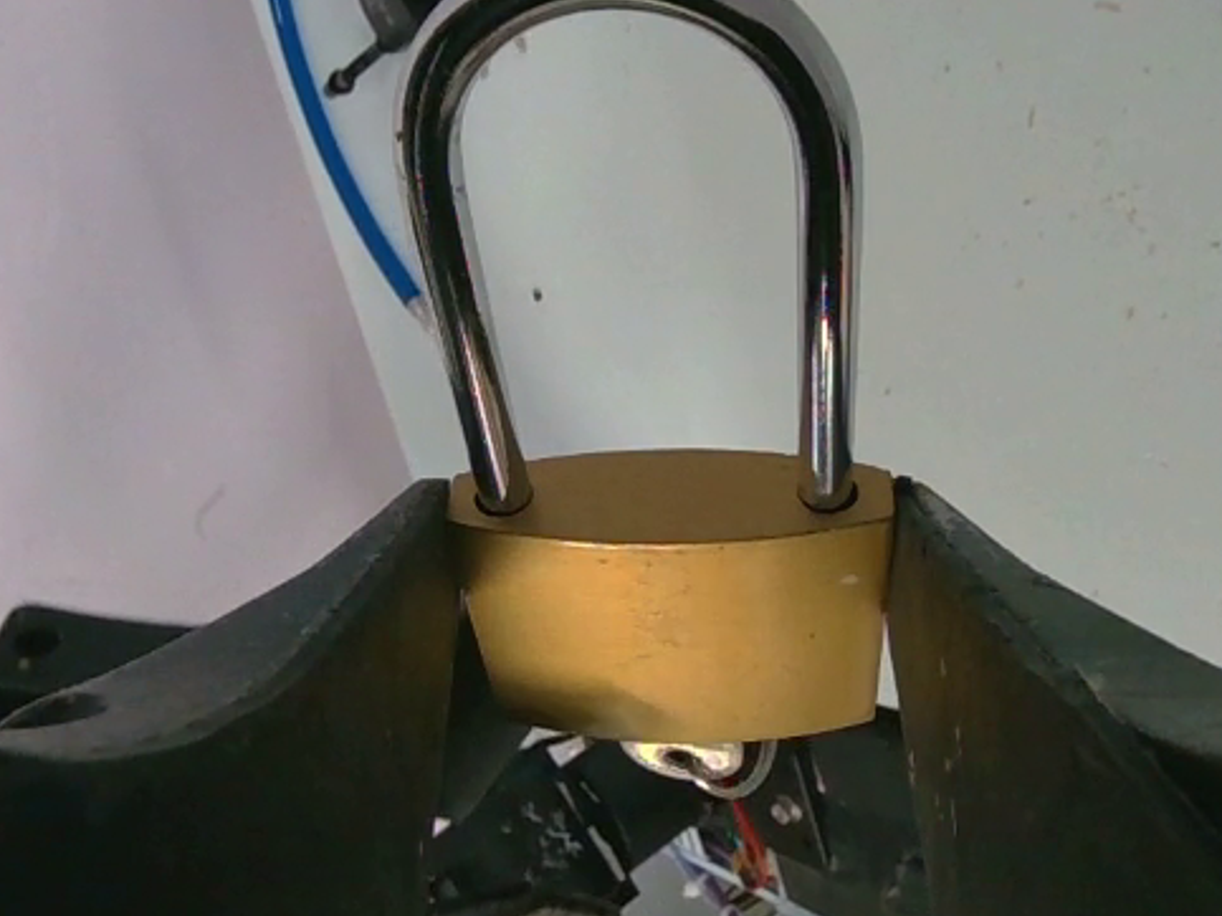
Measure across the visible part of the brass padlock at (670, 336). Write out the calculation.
True span ≈ 4.6 cm
Opposite edges: (445, 359), (853, 319)
Span in pixels = √((853 − 445)² + (359 − 319)²) = 410 px
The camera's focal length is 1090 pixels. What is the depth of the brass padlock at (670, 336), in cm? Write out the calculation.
Depth = focal length × true span / span in pixels = 1090 × 4.6 / 410 = 12.2 cm
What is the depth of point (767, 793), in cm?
51.5
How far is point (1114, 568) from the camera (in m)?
0.341
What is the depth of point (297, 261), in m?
0.763
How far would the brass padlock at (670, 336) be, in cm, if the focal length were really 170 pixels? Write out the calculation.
Depth = focal length × true span / span in pixels = 170 × 4.6 / 410 = 1.9 cm
